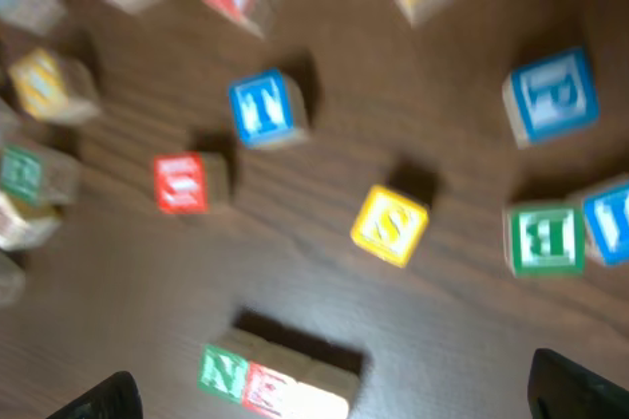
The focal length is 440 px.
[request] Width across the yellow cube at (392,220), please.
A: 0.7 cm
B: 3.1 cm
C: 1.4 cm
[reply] B
